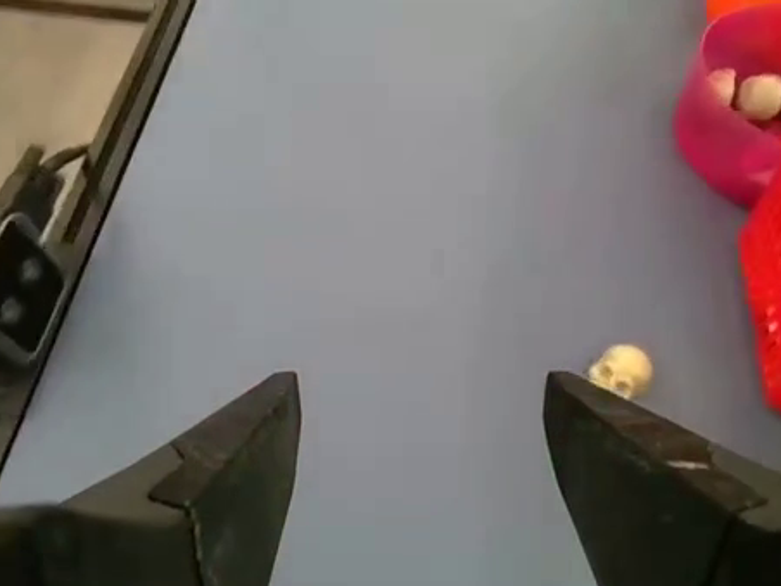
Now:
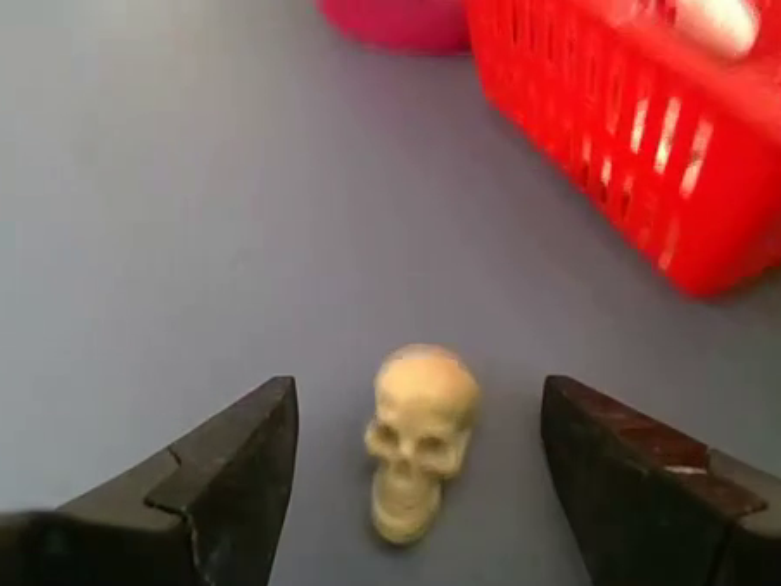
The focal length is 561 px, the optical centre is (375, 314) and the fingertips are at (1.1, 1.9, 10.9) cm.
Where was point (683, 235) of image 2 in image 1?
out of view
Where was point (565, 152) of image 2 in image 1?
[759, 304]
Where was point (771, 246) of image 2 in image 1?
out of view
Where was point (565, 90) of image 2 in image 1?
[779, 278]
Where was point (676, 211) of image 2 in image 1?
out of view
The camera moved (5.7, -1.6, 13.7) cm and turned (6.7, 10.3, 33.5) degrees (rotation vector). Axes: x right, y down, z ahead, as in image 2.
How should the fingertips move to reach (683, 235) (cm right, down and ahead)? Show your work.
Match in image 1: out of view, so can't triangulate
Depth: about 11.0 cm
Right of the camera = (x - centre x) * depth / focal length = (683 - 375) * 11.0 / 561 = 6.0 cm
Down from the camera = (y - centre y) * depth / focal length = (235 - 314) * 11.0 / 561 = -1.5 cm
Offset = (right, down, depth) - fingertips = (6.0, -1.5, 11.0) - (1.1, 1.9, 10.9) = (4.9, -3.4, 0.1) cm
Would closing now pinch that exact spot? no
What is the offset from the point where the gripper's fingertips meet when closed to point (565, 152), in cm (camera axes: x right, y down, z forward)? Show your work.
Match in image 1: (759, 304)
Lens distortion: too large to triangulate
Depth: about 13.6 cm
Right of the camera = (x - centre x) * depth / focal length = (565 - 375) * 13.6 / 561 = 4.6 cm
Down from the camera = (y - centre y) * depth / focal length = (152 - 314) * 13.6 / 561 = -3.9 cm
Offset = (right, down, depth) - fingertips = (4.6, -3.9, 13.6) - (1.1, 1.9, 10.9) = (3.5, -5.8, 2.7) cm
Would closing now pinch that exact spot? no
